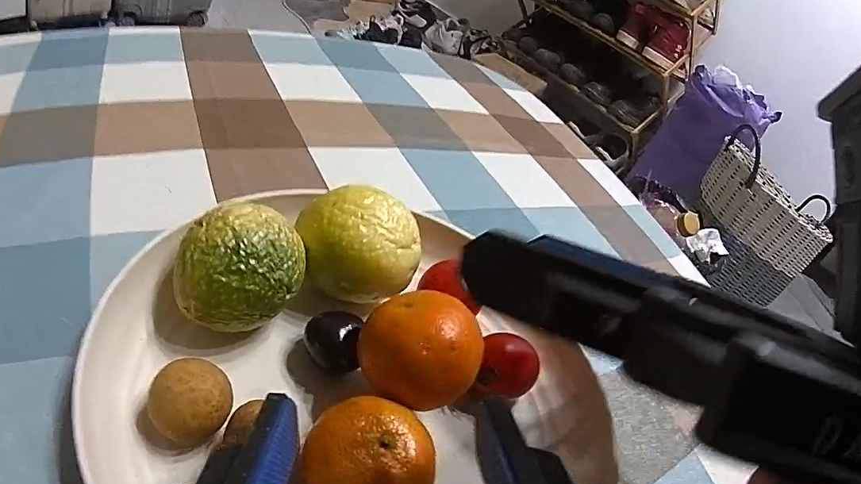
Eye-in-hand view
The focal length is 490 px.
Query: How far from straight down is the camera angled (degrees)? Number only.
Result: 53
